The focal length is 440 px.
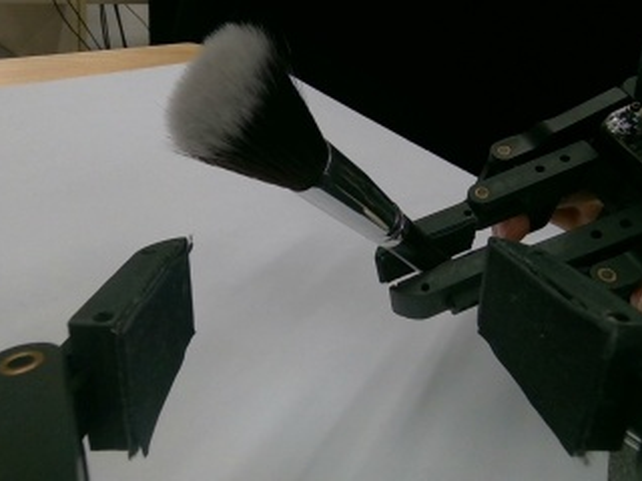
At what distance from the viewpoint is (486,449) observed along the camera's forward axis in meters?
0.230

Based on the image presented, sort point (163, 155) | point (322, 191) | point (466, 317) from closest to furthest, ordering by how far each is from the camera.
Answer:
1. point (322, 191)
2. point (466, 317)
3. point (163, 155)

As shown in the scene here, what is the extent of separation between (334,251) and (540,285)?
23.5 cm

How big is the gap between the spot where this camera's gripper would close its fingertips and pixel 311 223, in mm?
220

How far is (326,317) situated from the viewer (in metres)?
0.264

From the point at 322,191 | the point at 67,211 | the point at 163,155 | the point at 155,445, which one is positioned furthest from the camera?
the point at 163,155

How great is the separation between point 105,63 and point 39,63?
0.068 metres

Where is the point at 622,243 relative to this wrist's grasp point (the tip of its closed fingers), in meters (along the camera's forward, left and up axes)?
(0.037, -0.099, 0.006)

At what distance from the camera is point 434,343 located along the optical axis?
0.907 ft

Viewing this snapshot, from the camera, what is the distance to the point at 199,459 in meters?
0.180

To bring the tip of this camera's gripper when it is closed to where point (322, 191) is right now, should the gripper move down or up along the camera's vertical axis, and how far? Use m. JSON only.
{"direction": "up", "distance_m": 0.018}

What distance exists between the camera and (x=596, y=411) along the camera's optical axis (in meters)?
0.071

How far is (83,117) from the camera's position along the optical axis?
13.68 inches

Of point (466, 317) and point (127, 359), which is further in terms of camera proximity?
point (466, 317)

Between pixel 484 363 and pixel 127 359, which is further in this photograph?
pixel 484 363

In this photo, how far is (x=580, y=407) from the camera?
73 millimetres

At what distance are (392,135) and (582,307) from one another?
1.519 ft

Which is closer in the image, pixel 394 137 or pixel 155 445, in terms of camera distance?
pixel 155 445

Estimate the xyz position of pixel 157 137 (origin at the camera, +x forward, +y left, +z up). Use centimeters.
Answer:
(35.8, 13.8, 8.7)

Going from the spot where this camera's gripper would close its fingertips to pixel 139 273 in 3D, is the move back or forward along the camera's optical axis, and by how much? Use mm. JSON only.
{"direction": "back", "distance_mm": 34}

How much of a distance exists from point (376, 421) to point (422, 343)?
68mm

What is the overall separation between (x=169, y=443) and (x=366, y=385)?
105 millimetres

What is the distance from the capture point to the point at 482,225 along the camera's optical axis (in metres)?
0.171

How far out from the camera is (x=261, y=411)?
0.674 ft

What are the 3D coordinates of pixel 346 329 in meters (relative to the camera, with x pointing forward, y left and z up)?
(0.262, -0.014, -0.053)

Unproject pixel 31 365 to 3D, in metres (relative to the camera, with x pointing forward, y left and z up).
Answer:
(0.060, 0.042, -0.018)

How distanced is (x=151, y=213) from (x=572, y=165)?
238 millimetres
